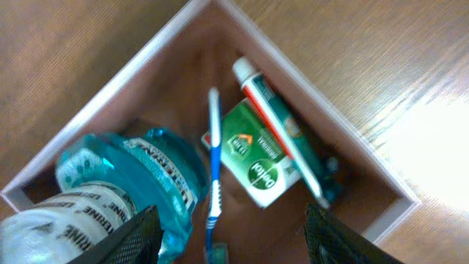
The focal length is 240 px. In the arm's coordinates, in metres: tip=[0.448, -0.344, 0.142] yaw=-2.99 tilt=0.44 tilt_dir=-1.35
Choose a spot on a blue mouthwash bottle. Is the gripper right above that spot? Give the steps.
Blue mouthwash bottle: pixel (150, 164)
Going straight down, the gripper lands at: (238, 168)
Offset right in the image ≈ -0.047 m
Offset up in the image ≈ 0.014 m
Image right, in the arm's axes = (cos(yaw), sin(yaw)) = (cos(-2.99), sin(-2.99)) = (-0.989, -0.151)
Image up, in the arm's axes = (-sin(yaw), cos(yaw)) = (0.151, -0.989)
Move = offset right × image right + offset up × image up = -0.047 × (-0.989, -0.151) + 0.014 × (0.151, -0.989) = (0.049, -0.007) m
Goal = tip + move = (0.448, -0.344) + (0.049, -0.007) = (0.497, -0.351) m
Length of the move = √(0.049² + (-0.007)²) = 0.049 m
Lined up (within 0.02 m)? 0.049 ≥ 0.02, so no
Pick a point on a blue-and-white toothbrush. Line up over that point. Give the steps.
Blue-and-white toothbrush: pixel (214, 94)
Going straight down, the gripper lands at: (238, 168)
Offset right in the image ≈ -0.021 m
Offset up in the image ≈ 0.063 m
Image right, in the arm's axes = (cos(yaw), sin(yaw)) = (cos(-2.99), sin(-2.99)) = (-0.989, -0.151)
Image up, in the arm's axes = (-sin(yaw), cos(yaw)) = (0.151, -0.989)
Move = offset right × image right + offset up × image up = -0.021 × (-0.989, -0.151) + 0.063 × (0.151, -0.989) = (0.030, -0.059) m
Goal = tip + move = (0.448, -0.344) + (0.030, -0.059) = (0.478, -0.403) m
Length of the move = √(0.030² + (-0.059)²) = 0.066 m
Lined up already (within 0.02 m)? 0.066 ≥ 0.02, so no
